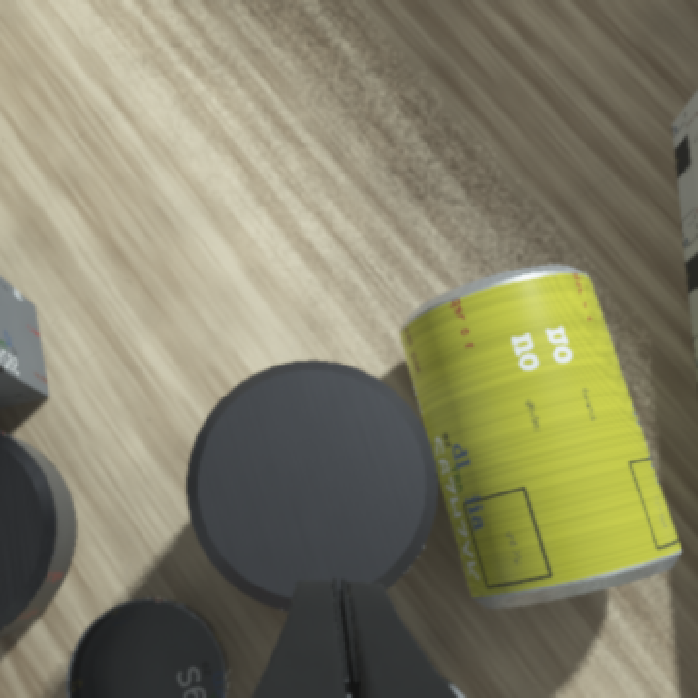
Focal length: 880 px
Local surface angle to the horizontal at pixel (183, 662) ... 0 degrees
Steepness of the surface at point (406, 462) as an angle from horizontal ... 0 degrees
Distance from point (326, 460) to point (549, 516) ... 8.2 cm
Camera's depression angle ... 76 degrees
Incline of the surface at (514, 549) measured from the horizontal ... 40 degrees
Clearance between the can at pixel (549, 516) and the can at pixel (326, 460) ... 0.9 cm
